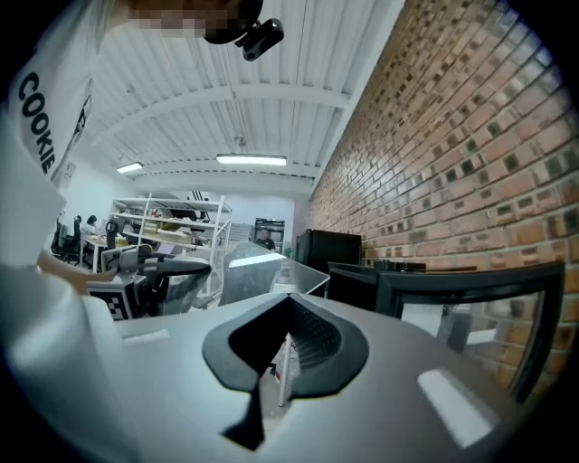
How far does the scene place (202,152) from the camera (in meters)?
2.284

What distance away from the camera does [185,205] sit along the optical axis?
95.49 inches

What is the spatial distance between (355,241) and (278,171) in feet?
8.200

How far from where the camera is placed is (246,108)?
1.452 m

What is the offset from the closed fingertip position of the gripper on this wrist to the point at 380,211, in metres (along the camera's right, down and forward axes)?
(0.528, -0.150, 0.599)

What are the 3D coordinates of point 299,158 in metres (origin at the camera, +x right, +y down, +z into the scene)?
(0.178, -1.328, 2.449)

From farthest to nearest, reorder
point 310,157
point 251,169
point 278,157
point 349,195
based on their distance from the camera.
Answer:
1. point 251,169
2. point 310,157
3. point 278,157
4. point 349,195

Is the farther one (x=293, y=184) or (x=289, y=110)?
(x=293, y=184)

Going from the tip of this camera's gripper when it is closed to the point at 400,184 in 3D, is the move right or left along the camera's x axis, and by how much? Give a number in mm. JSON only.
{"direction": "right", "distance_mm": 545}

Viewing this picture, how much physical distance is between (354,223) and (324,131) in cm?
158.8

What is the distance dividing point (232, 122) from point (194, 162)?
1.580 meters

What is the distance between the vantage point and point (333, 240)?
79.0cm

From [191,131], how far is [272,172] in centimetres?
178.3

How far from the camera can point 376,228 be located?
28.63 inches

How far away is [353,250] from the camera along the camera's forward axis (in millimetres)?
798

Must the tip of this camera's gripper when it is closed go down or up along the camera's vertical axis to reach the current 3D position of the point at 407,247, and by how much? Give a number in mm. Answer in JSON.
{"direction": "down", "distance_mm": 32}

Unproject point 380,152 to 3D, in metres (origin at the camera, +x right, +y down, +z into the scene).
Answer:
(0.558, -0.470, 0.695)

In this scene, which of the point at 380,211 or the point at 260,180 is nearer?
the point at 380,211

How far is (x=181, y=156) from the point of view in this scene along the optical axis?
2352 millimetres

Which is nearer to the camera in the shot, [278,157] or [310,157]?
[278,157]

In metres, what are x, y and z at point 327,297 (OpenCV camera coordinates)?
(0.134, 0.255, 0.462)

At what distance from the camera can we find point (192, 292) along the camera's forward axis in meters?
0.159

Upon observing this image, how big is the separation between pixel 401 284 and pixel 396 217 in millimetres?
595

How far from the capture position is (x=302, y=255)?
2.777 feet

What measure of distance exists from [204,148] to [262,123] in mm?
1376

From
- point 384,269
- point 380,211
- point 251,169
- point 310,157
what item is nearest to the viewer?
point 384,269

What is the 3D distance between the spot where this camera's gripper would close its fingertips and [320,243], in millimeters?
697
